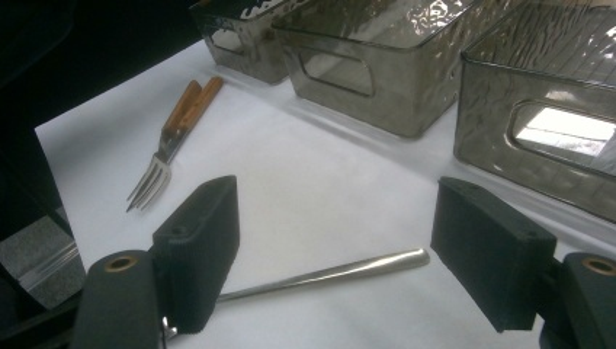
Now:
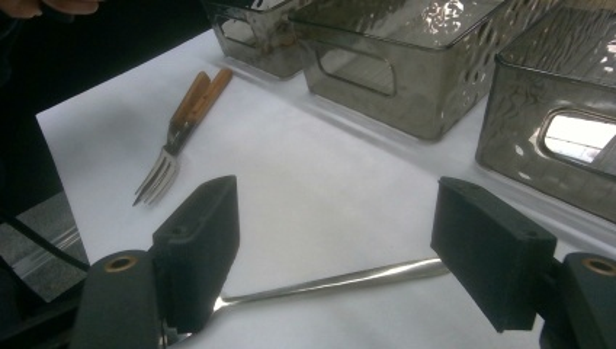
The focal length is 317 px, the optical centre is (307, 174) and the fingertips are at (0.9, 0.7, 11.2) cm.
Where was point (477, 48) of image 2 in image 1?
[450, 47]
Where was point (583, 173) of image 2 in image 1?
[555, 164]
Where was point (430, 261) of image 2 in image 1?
[416, 252]
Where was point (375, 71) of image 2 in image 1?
[359, 74]
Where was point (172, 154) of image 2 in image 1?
[163, 161]
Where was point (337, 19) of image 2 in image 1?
[319, 25]
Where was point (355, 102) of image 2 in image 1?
[338, 104]
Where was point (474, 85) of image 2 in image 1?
[451, 82]
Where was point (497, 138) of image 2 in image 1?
[474, 134]
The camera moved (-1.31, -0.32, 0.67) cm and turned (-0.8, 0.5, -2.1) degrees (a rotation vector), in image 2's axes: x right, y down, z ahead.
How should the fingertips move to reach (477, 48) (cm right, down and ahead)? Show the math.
In image 1: (450, 47)
Lens distortion: small
Corrected for the turn = (450, 47) rotated by (0.8, -0.5, 2.1) degrees = (452, 48)
Shift in x = 452 - 477 = -25 px
Pixels from centre = 452 - 307 = 145 px
Depth = (focal length · move right - pixels from centre · move ahead) / shift = (317 · (-1.31) - 145 · 0.67) / (-25) = (-415.27 - 97.15) / (-25) = -512.42 / (-25) = 20.5 cm
Right of the camera = (x - centre x) · depth / focal length = (477 - 307) · 20.5 / 317 = 11.0 cm
Down from the camera = (y - centre y) · depth / focal length = (48 - 174) · 20.5 / 317 = -8.1 cm
From the fingertips = (right, down, depth) - fingertips = (11.0, -8.1, 20.5) - (0.9, 0.7, 11.2) = (10.1, -8.8, 9.3) cm
Between the fingers? no
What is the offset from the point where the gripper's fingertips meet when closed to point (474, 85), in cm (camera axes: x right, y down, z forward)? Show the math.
In image 1: (451, 82)
Lens distortion: small
Corrected for the turn = (451, 82) rotated by (0.8, -0.5, 2.1) degrees = (452, 83)
Shift in x = 452 - 474 = -22 px
Pixels from centre = 452 - 307 = 145 px
Depth = (focal length · move right - pixels from centre · move ahead) / shift = (317 · (-1.31) - 145 · 0.67) / (-22) = (-415.27 - 97.15) / (-22) = -512.42 / (-22) = 23.3 cm
Right of the camera = (x - centre x) · depth / focal length = (474 - 307) · 23.3 / 317 = 12.3 cm
Down from the camera = (y - centre y) · depth / focal length = (85 - 174) · 23.3 / 317 = -6.5 cm
From the fingertips = (right, down, depth) - fingertips = (12.3, -6.5, 23.3) - (0.9, 0.7, 11.2) = (11.4, -7.2, 12.1) cm
Between the fingers? no
